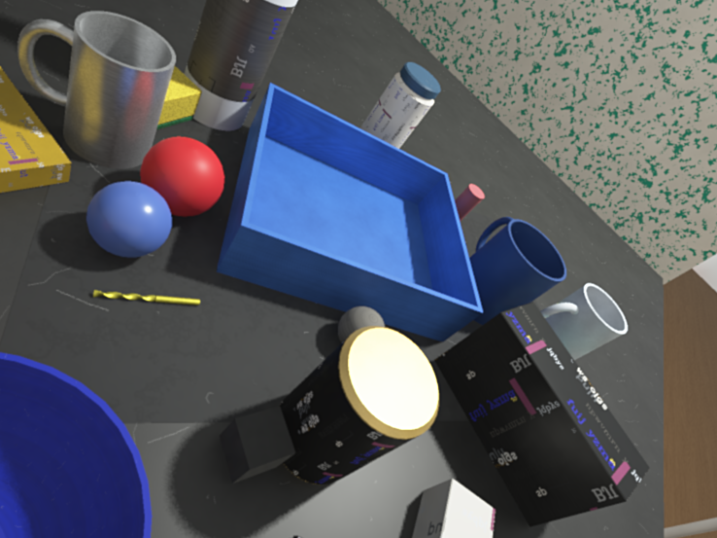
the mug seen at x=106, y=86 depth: 33.4 centimeters.
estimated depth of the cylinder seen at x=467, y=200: 60.6 centimeters.
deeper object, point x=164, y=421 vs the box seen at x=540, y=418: The box seen at x=540, y=418.
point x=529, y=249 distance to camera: 55.5 centimeters.
